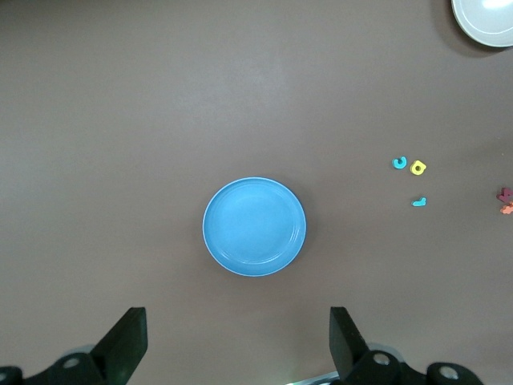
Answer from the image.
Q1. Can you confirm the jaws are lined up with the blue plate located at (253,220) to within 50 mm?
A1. Yes.

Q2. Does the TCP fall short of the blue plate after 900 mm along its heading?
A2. No.

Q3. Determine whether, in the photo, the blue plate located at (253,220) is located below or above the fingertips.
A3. Above.

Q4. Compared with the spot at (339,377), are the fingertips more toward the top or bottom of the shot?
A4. Top.

